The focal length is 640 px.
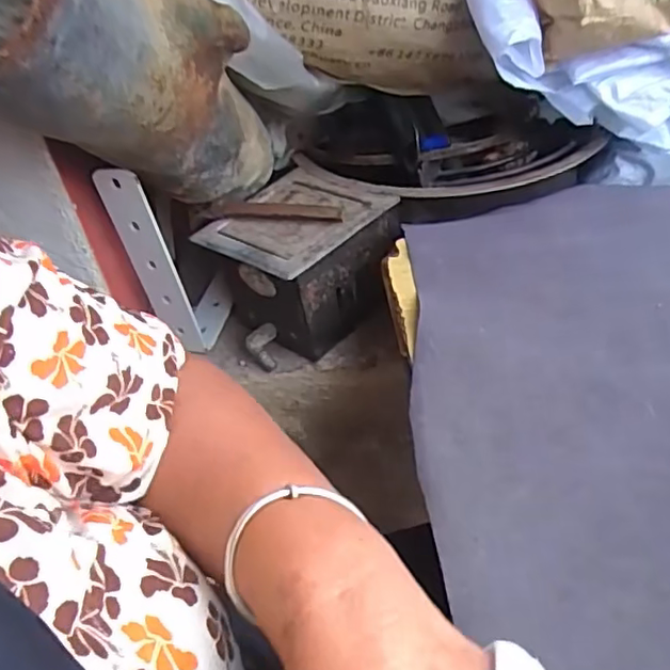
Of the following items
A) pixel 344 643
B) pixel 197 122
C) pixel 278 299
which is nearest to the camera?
pixel 344 643

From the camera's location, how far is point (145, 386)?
0.286 metres

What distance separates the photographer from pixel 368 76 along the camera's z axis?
0.578m

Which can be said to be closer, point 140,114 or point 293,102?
point 140,114

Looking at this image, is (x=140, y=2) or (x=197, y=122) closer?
(x=140, y=2)

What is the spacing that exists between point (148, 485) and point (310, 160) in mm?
437

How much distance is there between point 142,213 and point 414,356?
24.7cm

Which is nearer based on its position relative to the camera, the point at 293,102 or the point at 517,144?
the point at 293,102

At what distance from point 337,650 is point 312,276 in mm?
373

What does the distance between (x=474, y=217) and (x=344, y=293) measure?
0.451 feet

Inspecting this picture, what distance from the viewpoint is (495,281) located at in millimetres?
492

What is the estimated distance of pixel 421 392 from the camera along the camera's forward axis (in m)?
0.415

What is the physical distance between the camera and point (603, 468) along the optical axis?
1.184 ft

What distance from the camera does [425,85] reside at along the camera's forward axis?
0.609 meters

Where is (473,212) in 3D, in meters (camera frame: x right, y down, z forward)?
(0.125, -0.111, 0.582)

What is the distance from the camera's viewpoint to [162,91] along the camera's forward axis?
0.397 meters

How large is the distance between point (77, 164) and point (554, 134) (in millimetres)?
435

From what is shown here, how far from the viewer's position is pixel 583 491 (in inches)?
13.73

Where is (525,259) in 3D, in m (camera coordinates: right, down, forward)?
(0.151, -0.060, 0.507)

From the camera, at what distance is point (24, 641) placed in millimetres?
165

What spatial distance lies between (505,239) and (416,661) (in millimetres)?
398

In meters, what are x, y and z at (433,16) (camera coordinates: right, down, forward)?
(0.082, -0.264, 0.532)

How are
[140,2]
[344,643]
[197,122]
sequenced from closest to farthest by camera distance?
1. [344,643]
2. [140,2]
3. [197,122]
